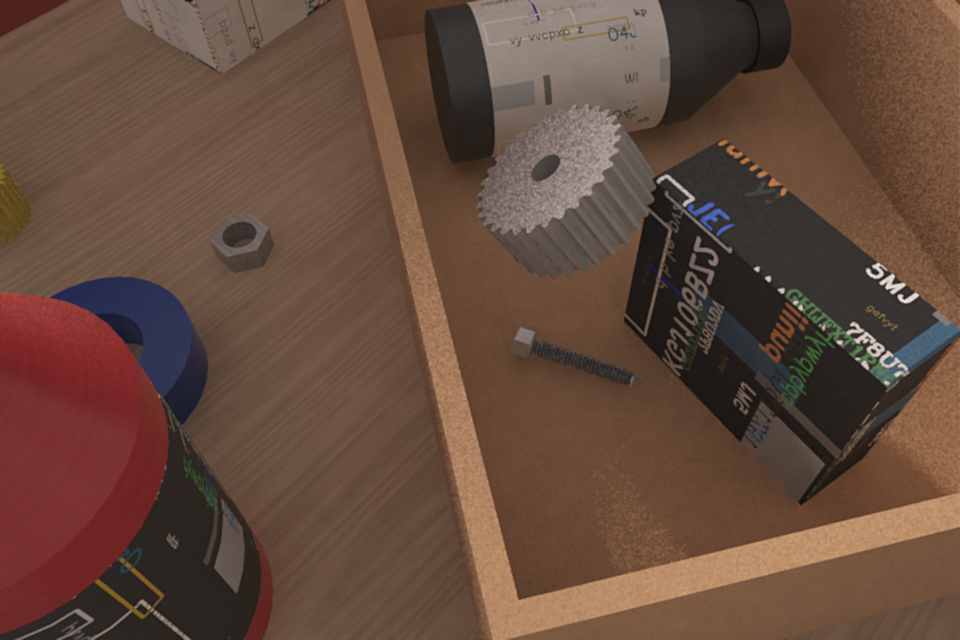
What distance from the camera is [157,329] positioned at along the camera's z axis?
28.3 centimetres

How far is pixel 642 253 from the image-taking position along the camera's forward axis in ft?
0.868

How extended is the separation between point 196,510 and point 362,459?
0.091 meters

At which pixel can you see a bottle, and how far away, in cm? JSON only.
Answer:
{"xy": [589, 61], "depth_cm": 30.6}

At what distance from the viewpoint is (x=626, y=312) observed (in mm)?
293

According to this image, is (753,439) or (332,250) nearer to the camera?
(753,439)

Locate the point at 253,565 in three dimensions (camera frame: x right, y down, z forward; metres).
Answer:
(-0.062, 0.067, 0.231)

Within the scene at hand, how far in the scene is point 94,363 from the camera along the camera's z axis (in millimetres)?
157

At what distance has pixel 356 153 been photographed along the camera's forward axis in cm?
35.5

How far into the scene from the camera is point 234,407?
28.7 centimetres

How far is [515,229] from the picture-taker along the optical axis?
229 millimetres

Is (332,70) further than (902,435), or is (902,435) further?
(332,70)

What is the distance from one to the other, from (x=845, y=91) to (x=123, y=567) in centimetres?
31.6

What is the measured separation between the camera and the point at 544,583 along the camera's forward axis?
247 millimetres

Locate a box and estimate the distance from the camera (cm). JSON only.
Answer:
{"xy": [777, 319], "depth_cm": 22.2}

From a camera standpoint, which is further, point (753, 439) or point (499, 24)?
point (499, 24)

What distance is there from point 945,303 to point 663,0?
0.150 meters

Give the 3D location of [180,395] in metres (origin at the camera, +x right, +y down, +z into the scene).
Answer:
(-0.098, 0.025, 0.276)

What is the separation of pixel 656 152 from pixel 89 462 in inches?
10.29
